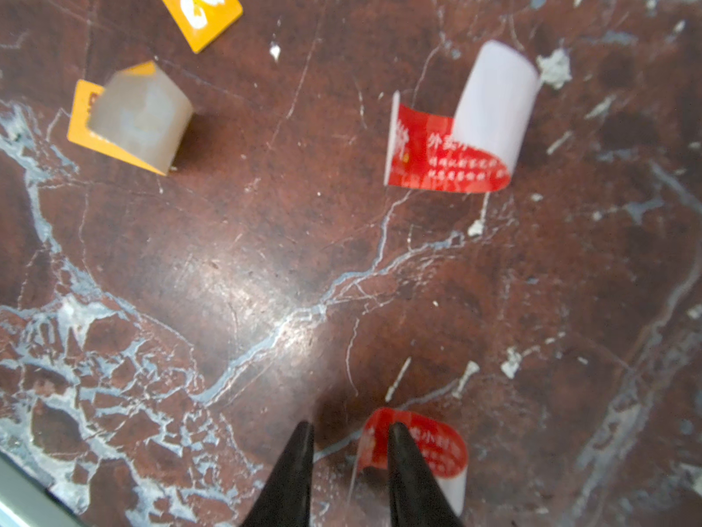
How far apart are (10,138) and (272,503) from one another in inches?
5.77

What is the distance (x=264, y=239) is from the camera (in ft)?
0.32

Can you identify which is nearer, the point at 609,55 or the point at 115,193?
the point at 609,55

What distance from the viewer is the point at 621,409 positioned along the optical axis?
90 millimetres

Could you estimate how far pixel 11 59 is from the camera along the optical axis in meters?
0.10

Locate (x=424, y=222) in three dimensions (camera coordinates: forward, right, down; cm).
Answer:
(9.2, 2.3, -1.2)

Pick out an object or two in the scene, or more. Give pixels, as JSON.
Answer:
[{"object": "curled red label", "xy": [430, 450]}]

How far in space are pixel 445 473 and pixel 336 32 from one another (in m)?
0.13

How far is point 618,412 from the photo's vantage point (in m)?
0.09

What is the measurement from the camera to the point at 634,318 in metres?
0.09

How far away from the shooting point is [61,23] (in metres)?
0.10

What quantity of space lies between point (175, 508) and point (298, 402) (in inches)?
2.55

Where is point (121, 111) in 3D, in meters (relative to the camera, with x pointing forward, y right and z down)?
(0.068, -0.053, -0.033)

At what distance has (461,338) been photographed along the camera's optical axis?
0.308 feet

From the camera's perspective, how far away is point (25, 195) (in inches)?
4.25

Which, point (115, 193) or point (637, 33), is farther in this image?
point (115, 193)

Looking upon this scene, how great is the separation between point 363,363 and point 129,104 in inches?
3.58
